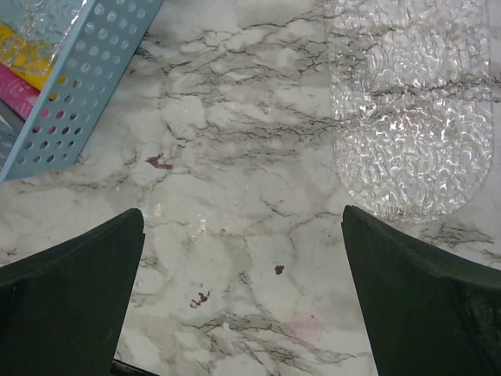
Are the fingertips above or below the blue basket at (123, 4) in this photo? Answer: The fingertips appear below the blue basket at (123, 4) in the photo.
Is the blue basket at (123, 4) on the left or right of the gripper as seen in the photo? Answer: Going by the photo, left.
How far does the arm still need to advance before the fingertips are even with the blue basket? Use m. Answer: That'd be 0.183 m.
